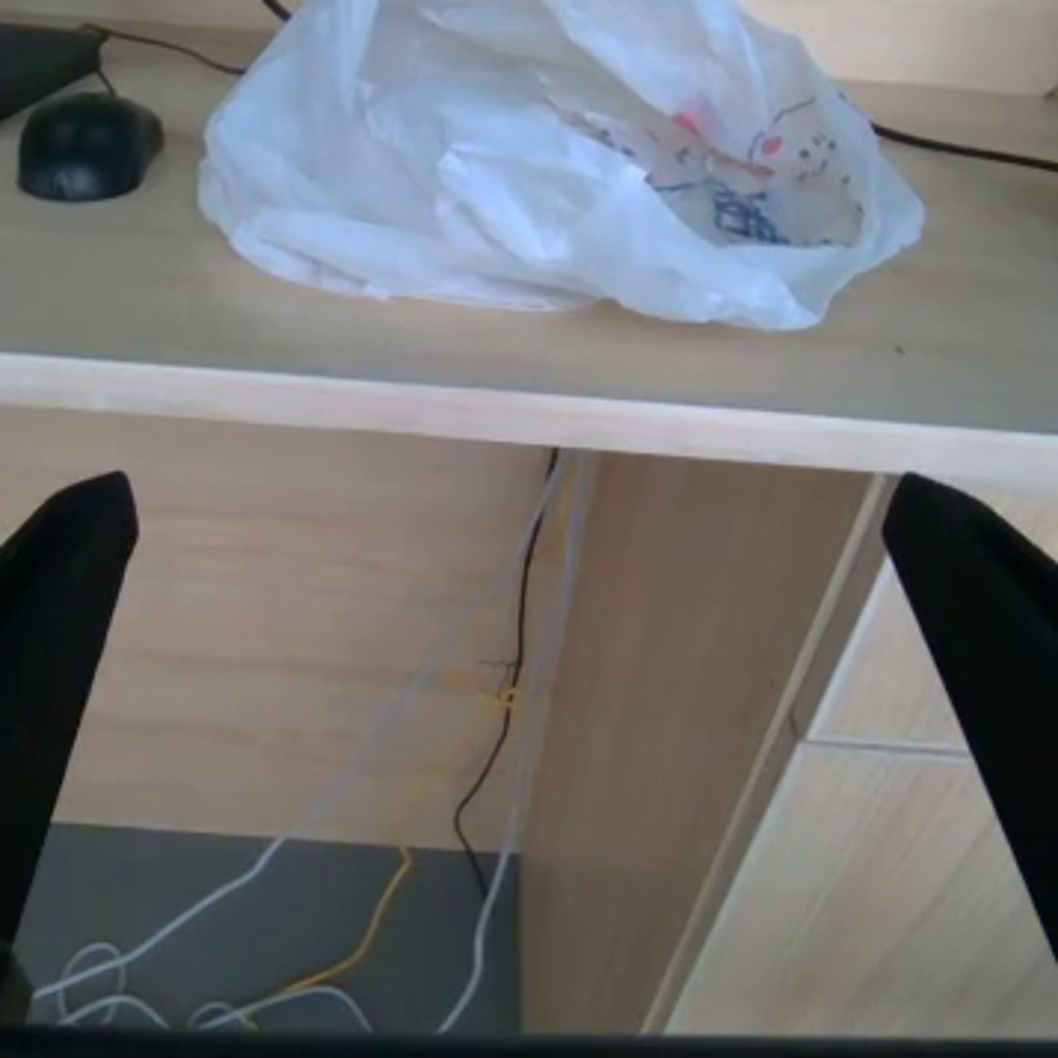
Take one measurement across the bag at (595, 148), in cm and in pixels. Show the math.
Actual size ≈ 27.4 cm
Endpoints: (210, 118), (896, 172)
Size in the image = √((896 - 210)² + (172 - 118)²) = 688 px
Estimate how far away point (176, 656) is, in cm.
100.6
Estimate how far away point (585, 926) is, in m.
0.750
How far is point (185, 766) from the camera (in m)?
1.108
